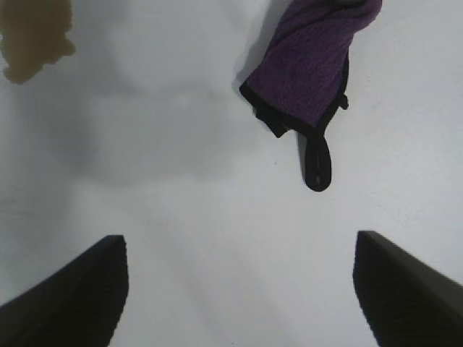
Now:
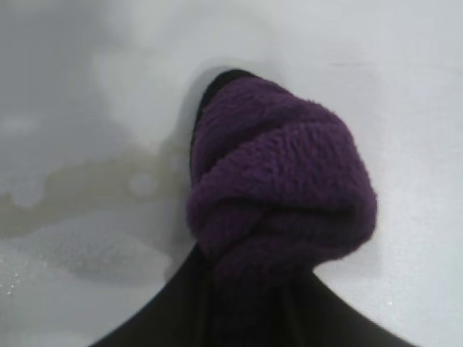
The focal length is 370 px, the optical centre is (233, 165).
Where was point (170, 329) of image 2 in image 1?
on the gripper
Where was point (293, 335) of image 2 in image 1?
on the gripper
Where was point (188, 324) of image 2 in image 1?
on the gripper
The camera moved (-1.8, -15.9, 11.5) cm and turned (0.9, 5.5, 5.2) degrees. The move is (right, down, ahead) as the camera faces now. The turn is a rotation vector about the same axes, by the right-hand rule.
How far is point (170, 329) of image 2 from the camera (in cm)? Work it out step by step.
In image 1: it moves with the camera, so can't triangulate
Depth ≈ 6.8 cm
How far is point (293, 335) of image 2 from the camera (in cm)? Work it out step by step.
In image 1: it moves with the camera, so can't triangulate
Depth ≈ 6.9 cm
